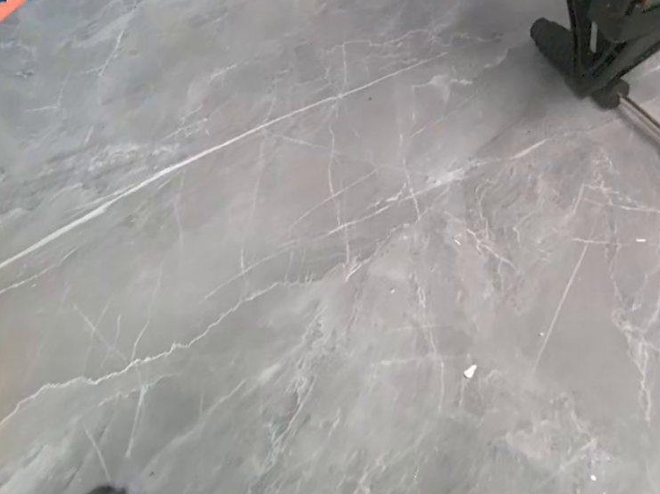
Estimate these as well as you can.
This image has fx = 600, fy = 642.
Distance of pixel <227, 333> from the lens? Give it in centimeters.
Approximately 31.5 centimeters.
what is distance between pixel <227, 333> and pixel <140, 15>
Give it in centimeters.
About 30.4 centimeters apart.
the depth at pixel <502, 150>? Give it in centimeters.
Close to 32.7 centimeters.
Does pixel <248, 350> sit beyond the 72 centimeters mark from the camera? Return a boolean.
false
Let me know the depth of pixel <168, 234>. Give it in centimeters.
Depth: 36.3 centimeters.
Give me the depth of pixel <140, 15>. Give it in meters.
Approximately 0.503 meters.
